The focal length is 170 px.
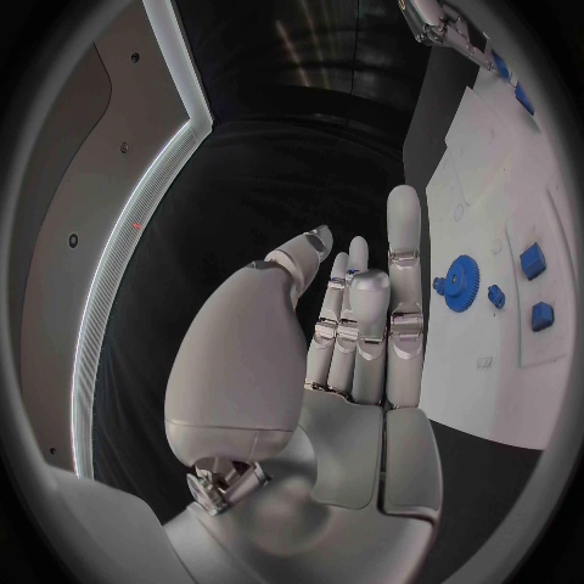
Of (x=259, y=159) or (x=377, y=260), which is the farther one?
(x=259, y=159)

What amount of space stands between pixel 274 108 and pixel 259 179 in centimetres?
59.8

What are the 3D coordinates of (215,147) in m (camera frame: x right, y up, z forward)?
(-0.621, 0.926, 1.046)

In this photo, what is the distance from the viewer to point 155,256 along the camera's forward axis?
0.825m

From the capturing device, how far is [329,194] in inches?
28.72

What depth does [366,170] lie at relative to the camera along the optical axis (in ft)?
2.420

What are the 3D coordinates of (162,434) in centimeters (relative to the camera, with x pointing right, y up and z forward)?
(-62.4, -54.3, 52.4)

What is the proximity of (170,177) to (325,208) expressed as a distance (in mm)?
1301

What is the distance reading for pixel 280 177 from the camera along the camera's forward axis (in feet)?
2.654

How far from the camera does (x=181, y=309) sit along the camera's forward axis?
69.0cm

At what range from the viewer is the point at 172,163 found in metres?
1.016

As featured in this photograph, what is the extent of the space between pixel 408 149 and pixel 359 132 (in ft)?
1.773

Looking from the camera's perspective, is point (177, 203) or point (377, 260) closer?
point (377, 260)

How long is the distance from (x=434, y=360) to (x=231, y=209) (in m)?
0.925

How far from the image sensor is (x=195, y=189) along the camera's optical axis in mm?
929

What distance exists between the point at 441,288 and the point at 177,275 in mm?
1006

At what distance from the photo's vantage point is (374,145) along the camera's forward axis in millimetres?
791

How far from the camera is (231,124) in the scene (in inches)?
44.33

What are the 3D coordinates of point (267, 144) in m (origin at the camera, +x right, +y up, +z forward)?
(-0.176, 0.785, 0.922)

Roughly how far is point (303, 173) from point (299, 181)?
5.7 centimetres
